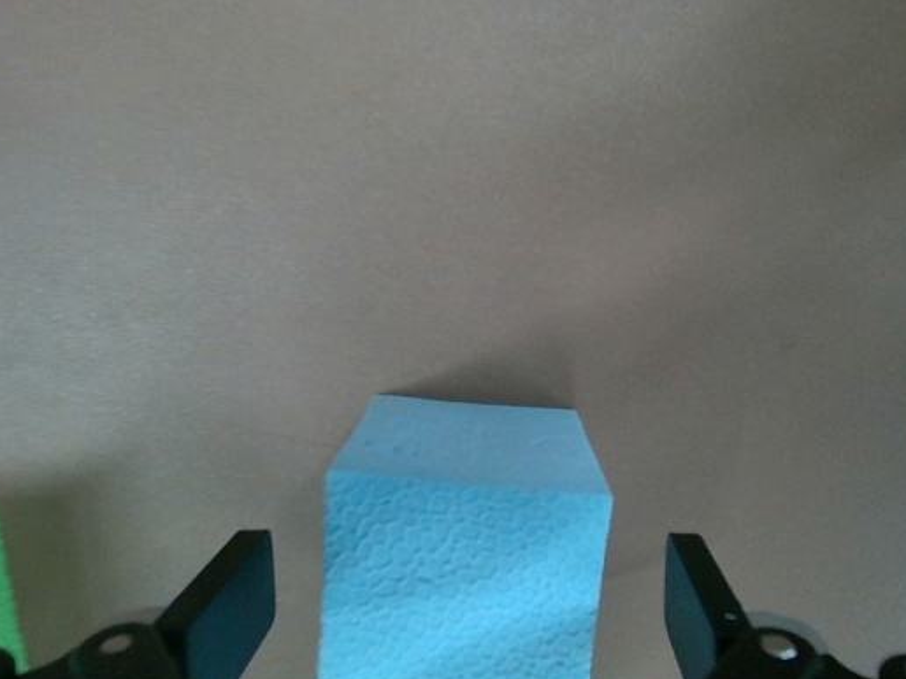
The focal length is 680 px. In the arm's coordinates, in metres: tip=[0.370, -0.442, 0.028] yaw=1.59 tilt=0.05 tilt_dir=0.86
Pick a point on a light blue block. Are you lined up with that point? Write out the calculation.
Light blue block: at (467, 511)
Going straight down, the gripper lands at: (468, 573)
Gap right in the image ~ 0.001 m
Gap up in the image ~ 0.025 m
Image right, in the arm's axes = (cos(yaw), sin(yaw)) = (cos(1.59), sin(1.59)) = (-0.019, 1.000)
Image up, in the arm's axes = (-sin(yaw), cos(yaw)) = (-1.000, -0.019)
Move = gap right * image right + gap up * image up = 0.001 * (-0.019, 1.000) + 0.025 * (-1.000, -0.019) = (-0.025, 0.001) m
New position = tip + move = (0.370, -0.442) + (-0.025, 0.001) = (0.345, -0.441) m
Length of the move = sqrt((-0.025)**2 + 0.001**2) = 0.025 m
Lined up (within 0.02 m)? 0.025 >= 0.02, so no
